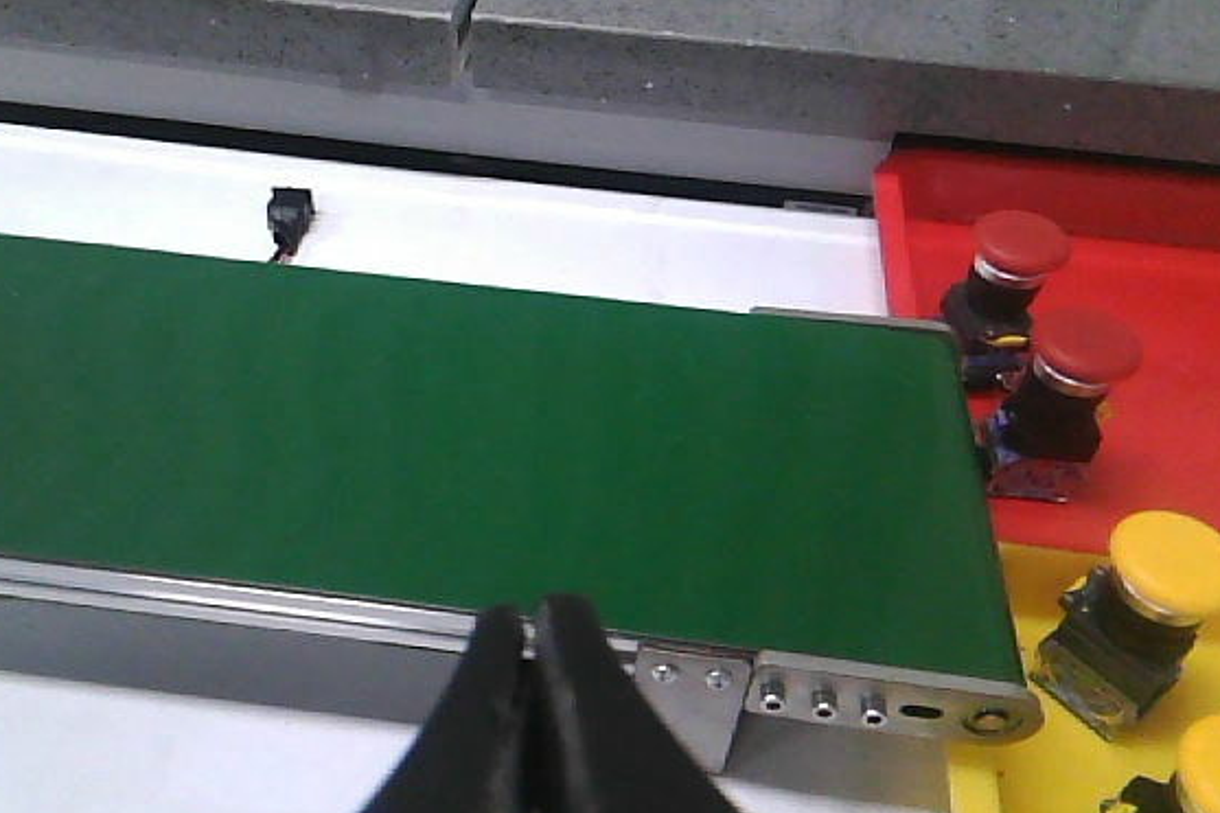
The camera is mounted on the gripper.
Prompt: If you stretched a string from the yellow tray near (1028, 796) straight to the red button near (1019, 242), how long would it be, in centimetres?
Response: ~20.9 cm

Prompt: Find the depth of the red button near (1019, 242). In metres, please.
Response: ~0.432 m

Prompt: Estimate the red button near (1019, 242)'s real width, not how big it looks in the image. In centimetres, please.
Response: ~3.5 cm

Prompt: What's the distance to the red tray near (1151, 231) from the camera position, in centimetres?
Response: ~54.6 cm

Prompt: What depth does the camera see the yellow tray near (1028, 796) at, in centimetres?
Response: ~35.1 cm

